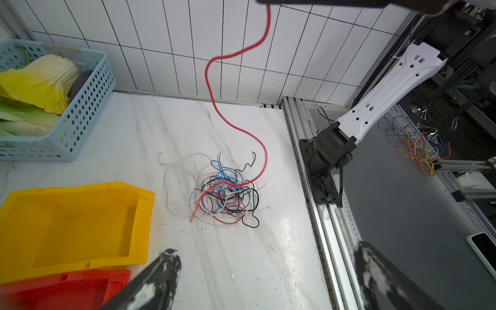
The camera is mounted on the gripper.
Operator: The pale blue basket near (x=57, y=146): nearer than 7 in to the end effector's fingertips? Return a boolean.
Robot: false
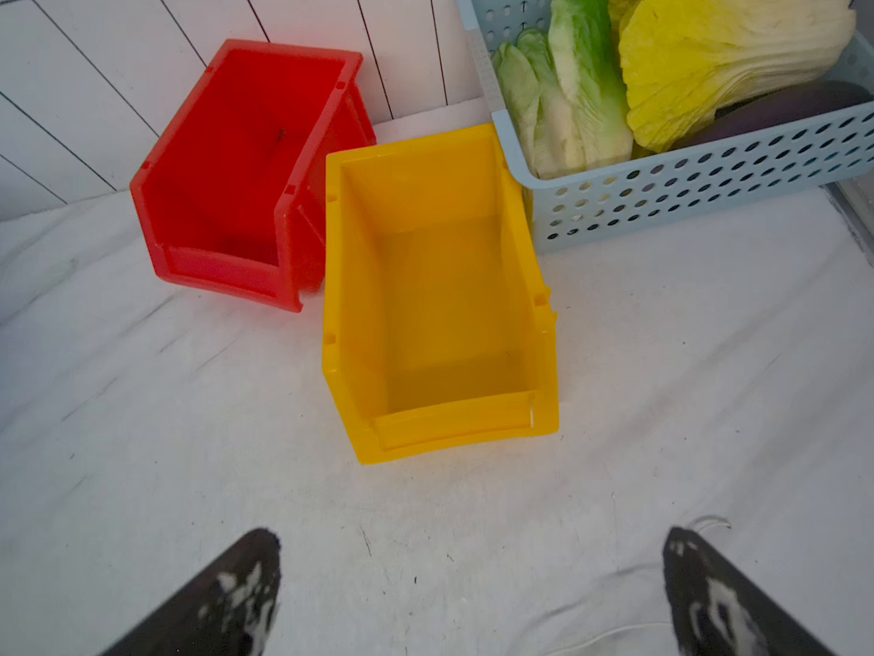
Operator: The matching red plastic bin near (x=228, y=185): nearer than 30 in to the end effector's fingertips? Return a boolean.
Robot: true
